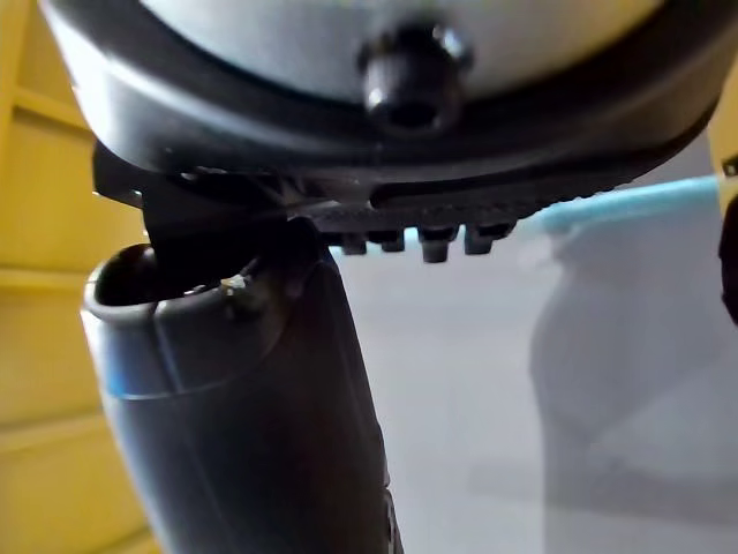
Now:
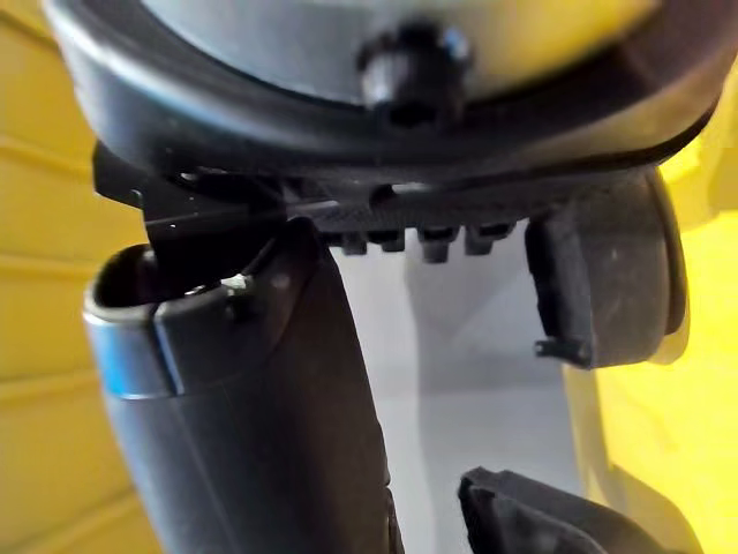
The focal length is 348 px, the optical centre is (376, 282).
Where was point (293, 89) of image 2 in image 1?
moved
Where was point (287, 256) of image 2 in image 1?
on the gripper
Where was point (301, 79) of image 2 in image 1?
moved
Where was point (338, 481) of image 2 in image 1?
on the gripper
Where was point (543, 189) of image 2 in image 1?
on the gripper
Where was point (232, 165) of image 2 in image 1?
on the gripper
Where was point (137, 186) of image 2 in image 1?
on the gripper
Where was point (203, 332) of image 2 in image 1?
on the gripper
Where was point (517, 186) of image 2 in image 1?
on the gripper
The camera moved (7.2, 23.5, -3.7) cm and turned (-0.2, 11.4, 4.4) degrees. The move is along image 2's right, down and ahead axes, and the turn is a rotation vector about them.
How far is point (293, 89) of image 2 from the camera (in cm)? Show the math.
Match in image 1: it moved, so can't triangulate
Estimated depth ≈ 5.1 cm
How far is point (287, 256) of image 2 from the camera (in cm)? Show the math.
Match in image 1: it moves with the camera, so can't triangulate
Estimated depth ≈ 6.3 cm
